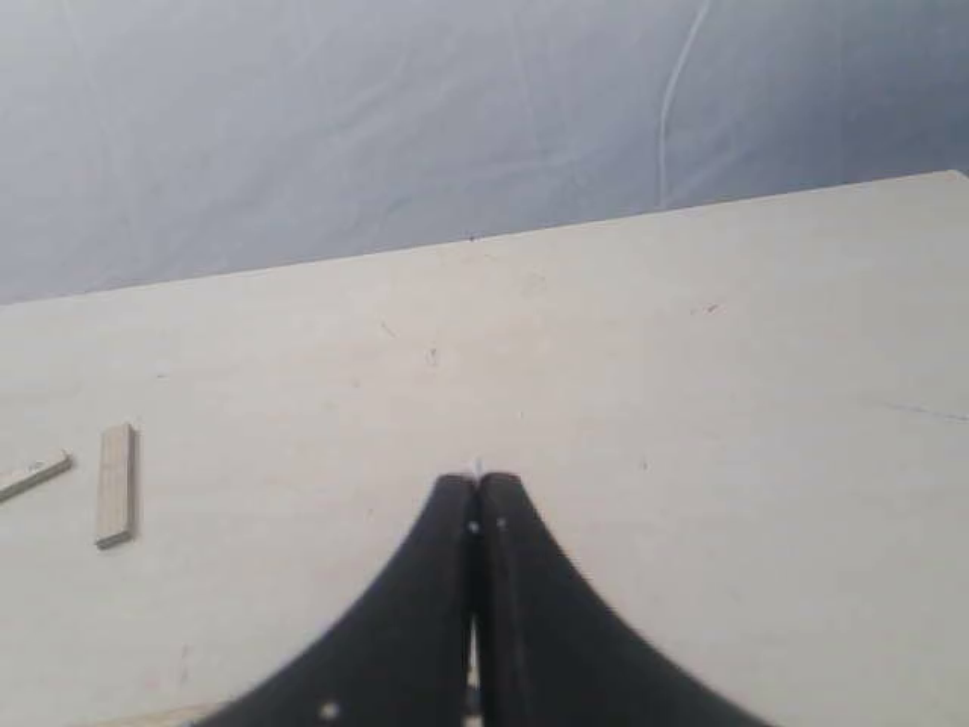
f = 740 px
Prompt: Measure the sideways offset of the stick seen at [115, 485] from the jaws. [cm] Just the number. Count left as positive.
Response: 22.1

Prompt: gripper pushed 14 centimetres where it points... still short of the stick seen at [115, 485]?
Response: Yes

